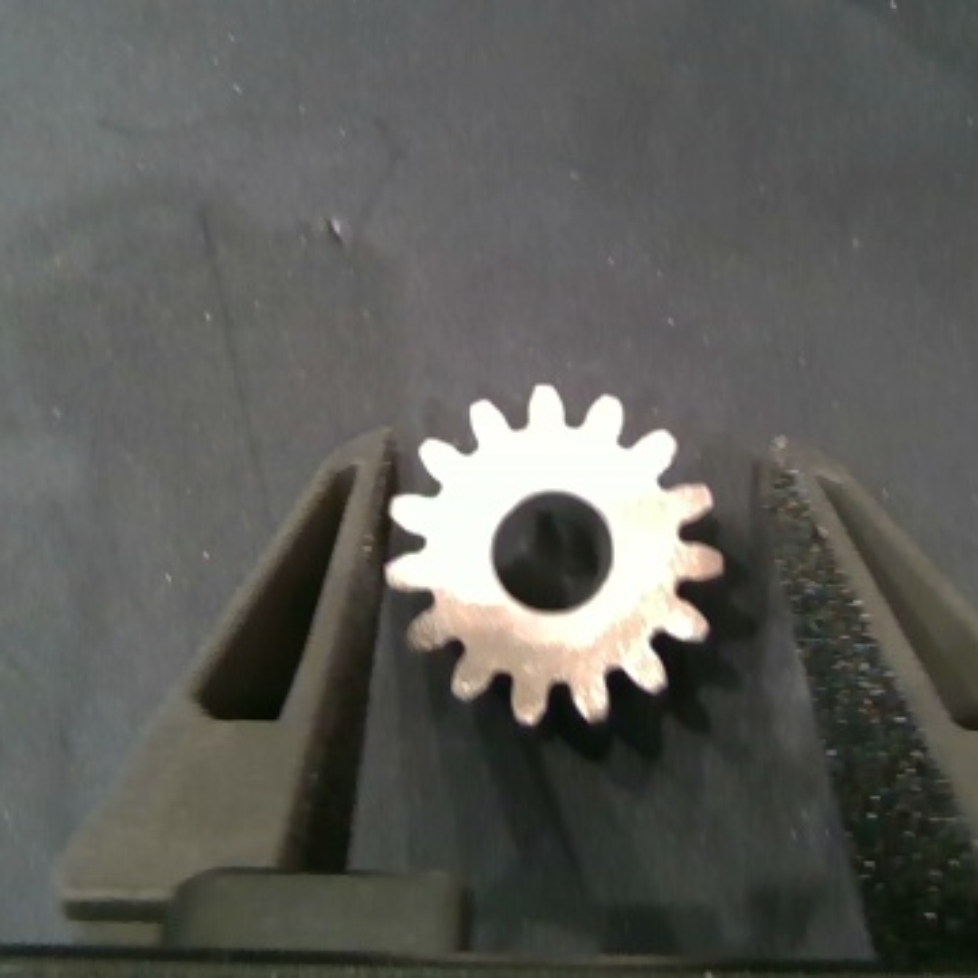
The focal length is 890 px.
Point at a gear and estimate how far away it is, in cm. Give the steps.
Location: (550, 474)
Opposite edges: (403, 555), (721, 555)
Span in pixels = 721 − 403 = 318 px
Physical span ≈ 3.9 cm
Depth = focal length × physical span / span in pixels = 890 × 3.9 / 318 = 10.9 cm
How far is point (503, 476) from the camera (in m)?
0.11
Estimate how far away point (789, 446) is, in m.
0.13
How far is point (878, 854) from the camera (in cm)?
8.5
